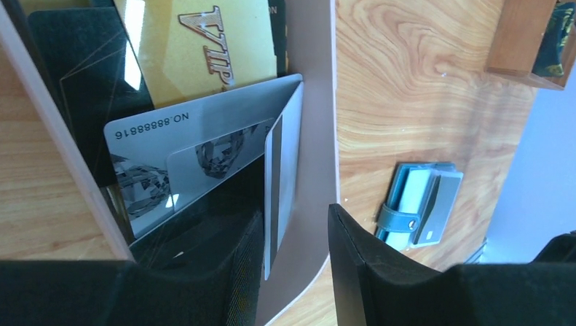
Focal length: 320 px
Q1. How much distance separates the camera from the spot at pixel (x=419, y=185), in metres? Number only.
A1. 0.322

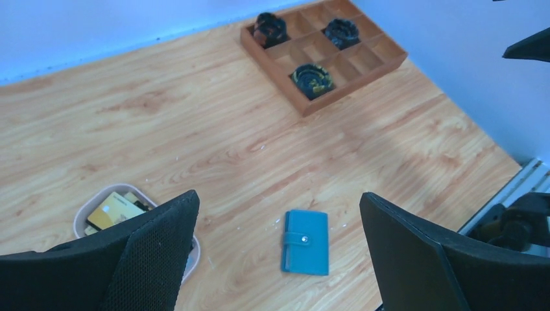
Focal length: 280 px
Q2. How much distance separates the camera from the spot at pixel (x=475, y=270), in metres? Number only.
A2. 0.061

